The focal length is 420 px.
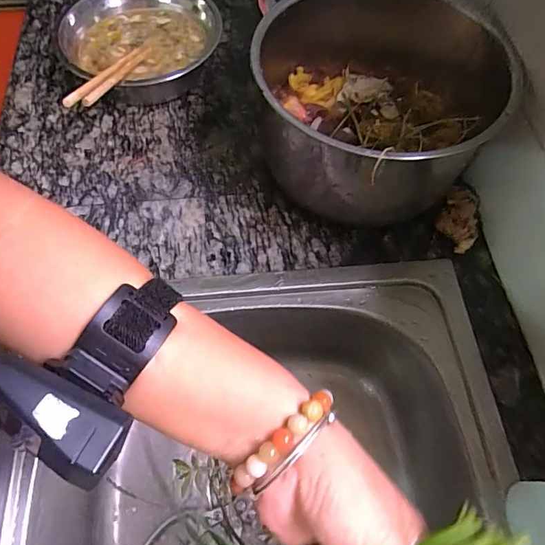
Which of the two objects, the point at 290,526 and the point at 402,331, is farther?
the point at 402,331

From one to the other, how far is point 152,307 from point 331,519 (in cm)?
13.1

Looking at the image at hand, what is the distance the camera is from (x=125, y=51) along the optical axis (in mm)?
509

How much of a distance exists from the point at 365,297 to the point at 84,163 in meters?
0.347

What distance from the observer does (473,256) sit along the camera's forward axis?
43.5 cm

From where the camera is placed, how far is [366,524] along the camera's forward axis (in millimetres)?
187

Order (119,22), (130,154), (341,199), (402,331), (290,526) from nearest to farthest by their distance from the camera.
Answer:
1. (290,526)
2. (402,331)
3. (341,199)
4. (130,154)
5. (119,22)

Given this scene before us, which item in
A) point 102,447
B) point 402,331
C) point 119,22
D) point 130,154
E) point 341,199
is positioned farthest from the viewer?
point 119,22

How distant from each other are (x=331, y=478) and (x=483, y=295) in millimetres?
297

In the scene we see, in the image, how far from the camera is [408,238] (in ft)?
1.462

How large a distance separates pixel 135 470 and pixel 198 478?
71 mm

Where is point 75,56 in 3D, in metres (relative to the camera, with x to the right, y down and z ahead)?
(-0.237, -0.260, 0.495)

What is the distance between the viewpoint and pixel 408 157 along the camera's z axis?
1.044ft

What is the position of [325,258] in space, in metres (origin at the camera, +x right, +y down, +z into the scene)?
(0.054, -0.014, 0.432)

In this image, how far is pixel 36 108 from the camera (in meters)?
0.505

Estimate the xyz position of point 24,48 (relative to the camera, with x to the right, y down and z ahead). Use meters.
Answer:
(-0.330, -0.298, 0.545)

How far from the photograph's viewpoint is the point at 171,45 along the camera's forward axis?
20.23 inches

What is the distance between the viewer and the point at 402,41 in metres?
0.455

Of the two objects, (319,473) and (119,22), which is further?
(119,22)

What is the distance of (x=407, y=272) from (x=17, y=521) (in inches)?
15.55

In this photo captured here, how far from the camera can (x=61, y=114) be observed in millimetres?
503

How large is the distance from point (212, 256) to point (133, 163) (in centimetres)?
15.4

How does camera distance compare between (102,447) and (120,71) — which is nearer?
(102,447)
